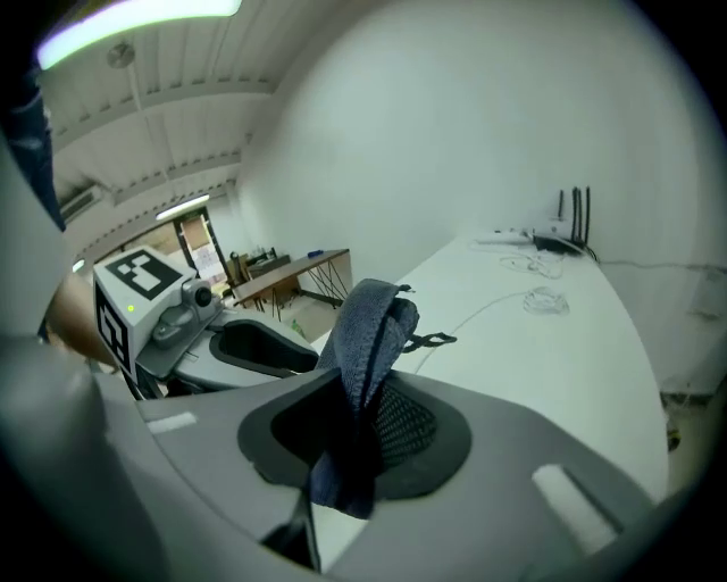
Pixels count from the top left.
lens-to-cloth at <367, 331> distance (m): 0.095
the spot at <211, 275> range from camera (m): 3.566
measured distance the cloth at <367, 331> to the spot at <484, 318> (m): 0.292
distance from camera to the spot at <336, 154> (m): 1.090
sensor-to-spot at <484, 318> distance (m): 0.277
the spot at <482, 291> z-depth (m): 0.354
